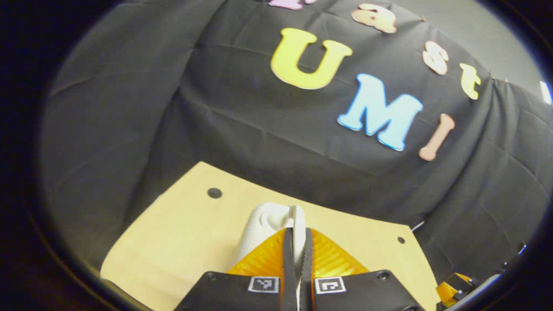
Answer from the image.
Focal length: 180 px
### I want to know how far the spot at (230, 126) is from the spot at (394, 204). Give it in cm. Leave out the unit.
126.7

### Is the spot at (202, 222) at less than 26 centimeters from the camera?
no

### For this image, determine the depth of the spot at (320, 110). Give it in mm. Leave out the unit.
901

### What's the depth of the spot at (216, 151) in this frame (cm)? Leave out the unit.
108.1

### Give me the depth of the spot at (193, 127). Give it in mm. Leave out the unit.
1054

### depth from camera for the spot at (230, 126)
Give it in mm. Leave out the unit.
1008

